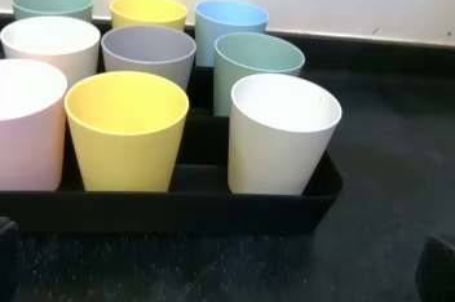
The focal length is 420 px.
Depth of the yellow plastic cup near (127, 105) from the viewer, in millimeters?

About 314 millimeters.

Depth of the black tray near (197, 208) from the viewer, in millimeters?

About 282 millimeters.

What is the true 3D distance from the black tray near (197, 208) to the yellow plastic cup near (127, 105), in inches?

About 3.7 inches.

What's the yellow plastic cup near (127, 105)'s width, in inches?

About 2.7 inches.

